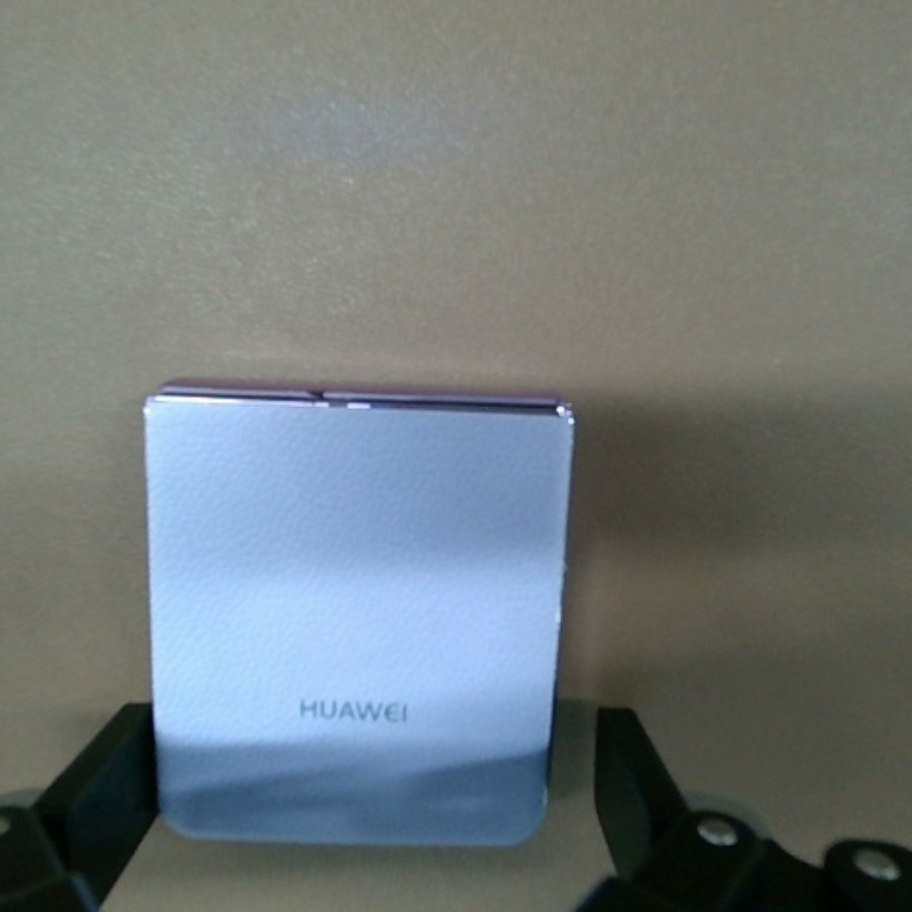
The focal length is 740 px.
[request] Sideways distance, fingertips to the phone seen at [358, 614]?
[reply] 0.004 m to the left
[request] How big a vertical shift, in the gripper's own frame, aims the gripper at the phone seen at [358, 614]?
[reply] 0.035 m up
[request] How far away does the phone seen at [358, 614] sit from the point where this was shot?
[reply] Approximately 0.133 m
